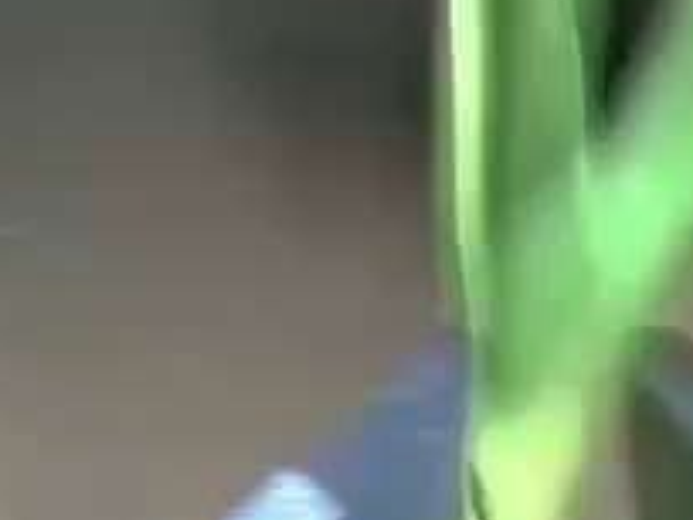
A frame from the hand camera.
estimated depth of the spot at (x=338, y=270) ... 13.2 centimeters
the spot at (x=164, y=385) range from camera ... 14.6 centimeters
camera range to the spot at (x=256, y=457) ... 14.7 centimeters
the spot at (x=395, y=185) distance to camera ... 12.5 centimeters
camera depth of the spot at (x=456, y=402) ... 8.6 centimeters
